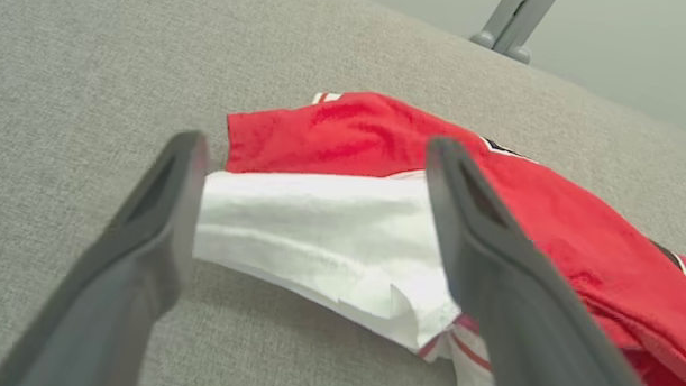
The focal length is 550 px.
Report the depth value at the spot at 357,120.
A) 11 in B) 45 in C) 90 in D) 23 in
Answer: A
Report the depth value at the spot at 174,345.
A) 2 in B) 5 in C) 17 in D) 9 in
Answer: D
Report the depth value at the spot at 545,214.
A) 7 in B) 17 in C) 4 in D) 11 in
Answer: D
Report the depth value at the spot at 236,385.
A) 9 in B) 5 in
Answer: A
